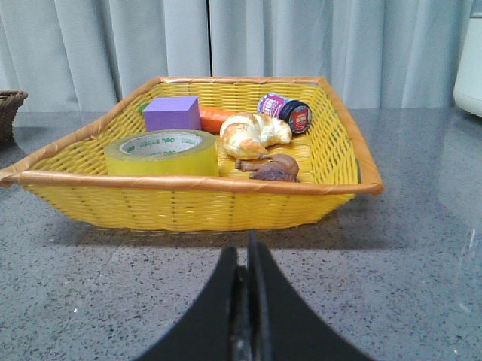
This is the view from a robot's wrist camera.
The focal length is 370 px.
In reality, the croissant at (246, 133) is 0.097 m wide.
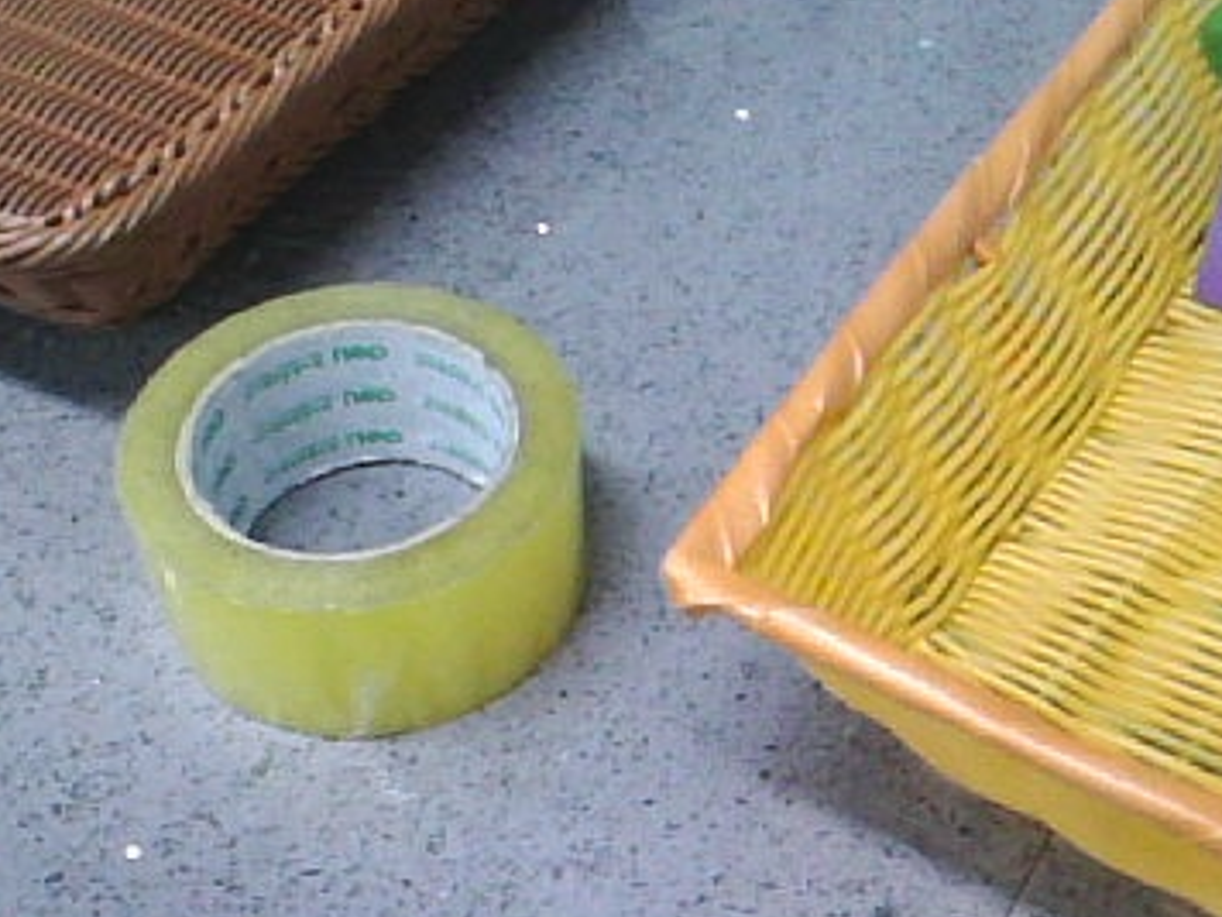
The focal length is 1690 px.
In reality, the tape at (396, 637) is 0.103 m wide.
